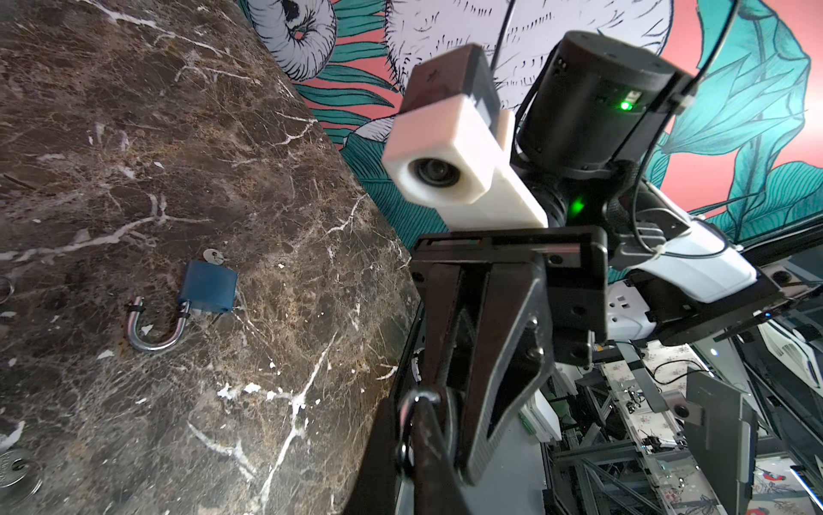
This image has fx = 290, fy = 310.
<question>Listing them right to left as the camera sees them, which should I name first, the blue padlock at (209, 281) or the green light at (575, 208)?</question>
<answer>The green light</answer>
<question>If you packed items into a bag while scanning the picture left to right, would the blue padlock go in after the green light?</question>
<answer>No</answer>
